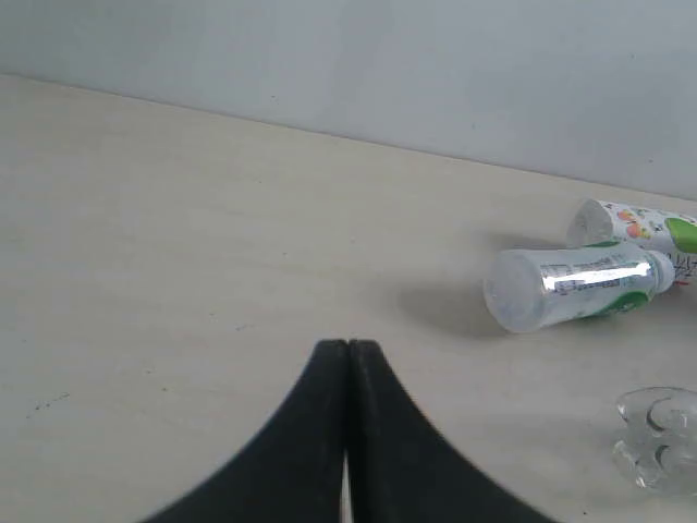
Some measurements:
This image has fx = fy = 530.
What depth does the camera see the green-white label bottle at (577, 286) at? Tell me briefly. 40.3 centimetres.
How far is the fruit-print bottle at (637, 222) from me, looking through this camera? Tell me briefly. The depth is 49.9 centimetres.
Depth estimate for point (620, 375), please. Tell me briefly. About 40.7 centimetres from the camera.
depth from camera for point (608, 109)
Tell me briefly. 68.2 centimetres from the camera.
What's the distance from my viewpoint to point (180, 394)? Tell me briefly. Depth: 32.0 centimetres.
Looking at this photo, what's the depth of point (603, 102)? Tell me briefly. About 67.7 centimetres from the camera.
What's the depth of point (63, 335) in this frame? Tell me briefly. It's 34.0 centimetres away.
